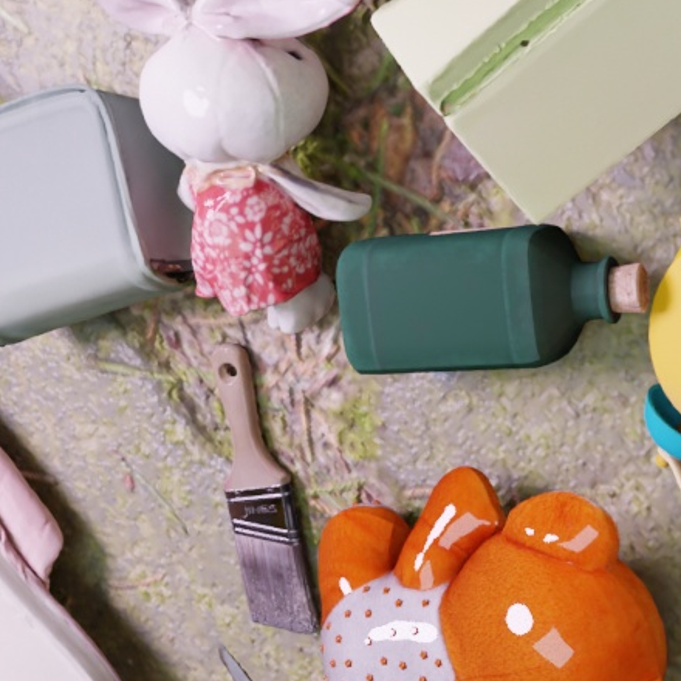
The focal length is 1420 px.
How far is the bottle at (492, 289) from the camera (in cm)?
62.5
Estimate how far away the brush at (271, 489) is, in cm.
71.3
